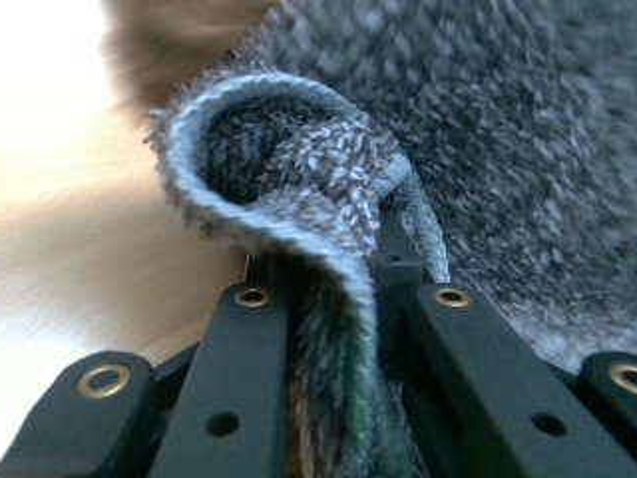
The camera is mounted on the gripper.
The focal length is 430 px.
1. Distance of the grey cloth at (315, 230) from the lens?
8.1 cm
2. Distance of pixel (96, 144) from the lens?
17.1 cm
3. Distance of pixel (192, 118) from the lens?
9.0 cm
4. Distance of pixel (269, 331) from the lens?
6.8 cm
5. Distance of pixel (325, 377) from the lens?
7.6 cm
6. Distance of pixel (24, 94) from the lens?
16.9 cm
